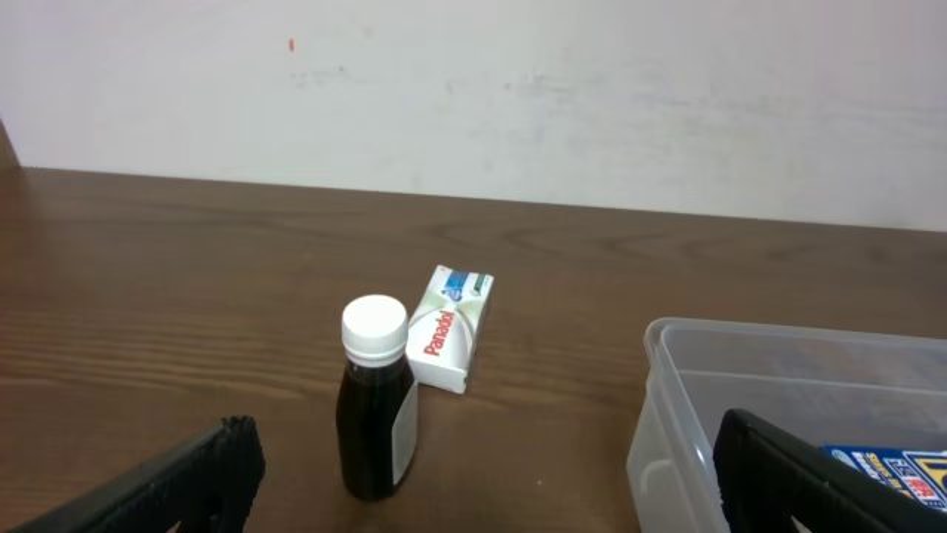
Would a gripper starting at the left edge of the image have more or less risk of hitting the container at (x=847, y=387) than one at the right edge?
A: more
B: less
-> B
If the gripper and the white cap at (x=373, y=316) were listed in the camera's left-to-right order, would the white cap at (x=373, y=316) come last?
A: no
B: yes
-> A
